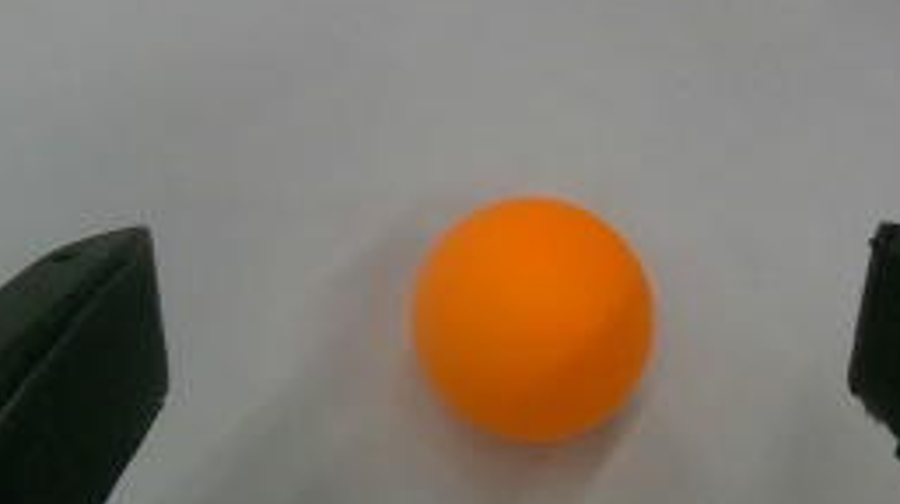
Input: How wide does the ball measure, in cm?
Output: 3.7 cm
